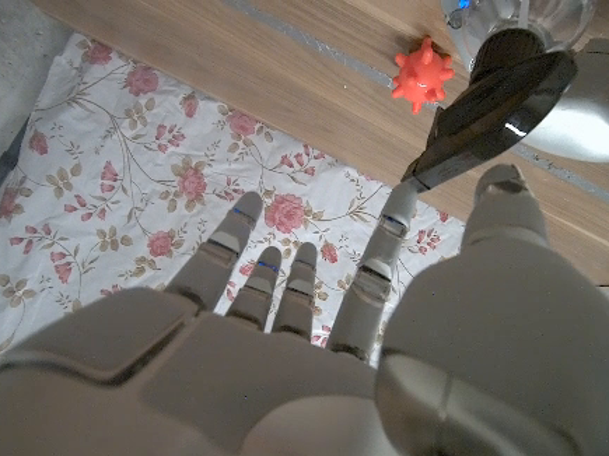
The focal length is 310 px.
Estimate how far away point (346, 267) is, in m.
0.673
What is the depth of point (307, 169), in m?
0.663
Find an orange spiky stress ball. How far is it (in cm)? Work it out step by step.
Position in the image: (422, 73)
Opposite edges: (397, 54), (443, 97)
Apparent span = sqrt((443 - 397)**2 + (97 - 54)**2) = 63 px
True span ~ 6.6 cm
Depth = focal length * true span / apparent span = 310 * 6.6 / 63 = 32.5 cm
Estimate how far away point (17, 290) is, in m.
0.566
